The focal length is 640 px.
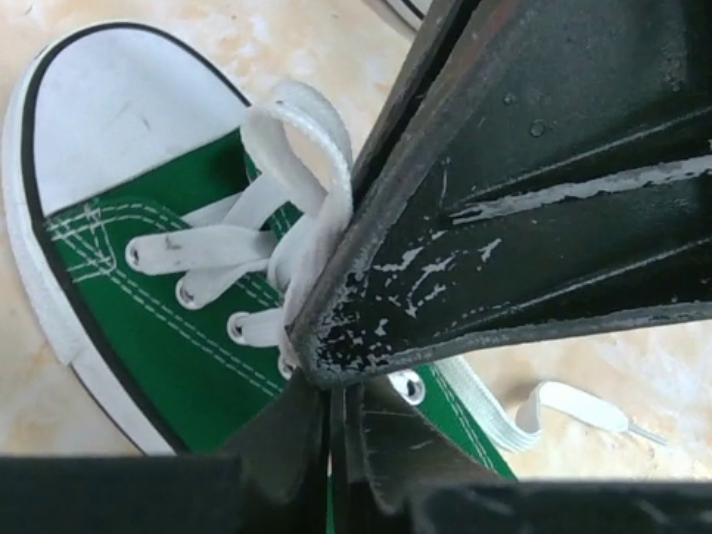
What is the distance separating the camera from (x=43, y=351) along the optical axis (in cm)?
18.8

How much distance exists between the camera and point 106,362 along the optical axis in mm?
170

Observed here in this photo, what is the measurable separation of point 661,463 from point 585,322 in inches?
8.63

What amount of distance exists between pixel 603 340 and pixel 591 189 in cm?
22.0

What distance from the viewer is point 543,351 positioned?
27.1 cm

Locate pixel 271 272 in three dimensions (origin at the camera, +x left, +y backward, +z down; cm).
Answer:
(2.2, -16.3, 0.1)

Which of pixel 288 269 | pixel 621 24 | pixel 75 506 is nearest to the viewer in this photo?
pixel 75 506

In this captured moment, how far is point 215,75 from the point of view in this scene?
0.660 ft

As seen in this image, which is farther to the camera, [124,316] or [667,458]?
[667,458]

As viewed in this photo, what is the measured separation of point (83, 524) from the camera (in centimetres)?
3.1

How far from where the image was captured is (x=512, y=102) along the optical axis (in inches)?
3.29

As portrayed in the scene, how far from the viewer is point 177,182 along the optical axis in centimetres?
17.8

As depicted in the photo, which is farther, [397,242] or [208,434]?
[208,434]

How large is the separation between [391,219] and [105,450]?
139 mm

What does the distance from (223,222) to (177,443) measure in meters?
0.061

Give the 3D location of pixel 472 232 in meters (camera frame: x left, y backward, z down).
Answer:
(-0.017, -0.093, -0.005)

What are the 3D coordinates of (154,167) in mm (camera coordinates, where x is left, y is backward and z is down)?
(57, -176, -28)

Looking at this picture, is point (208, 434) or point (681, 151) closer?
point (681, 151)

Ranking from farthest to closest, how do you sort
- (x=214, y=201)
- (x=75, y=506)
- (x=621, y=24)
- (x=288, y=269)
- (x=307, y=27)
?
(x=307, y=27), (x=214, y=201), (x=288, y=269), (x=621, y=24), (x=75, y=506)

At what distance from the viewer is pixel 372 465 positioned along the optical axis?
0.257 ft

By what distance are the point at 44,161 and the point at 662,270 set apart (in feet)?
0.510

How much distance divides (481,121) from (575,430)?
0.214 metres

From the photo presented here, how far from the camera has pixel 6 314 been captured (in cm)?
18.7
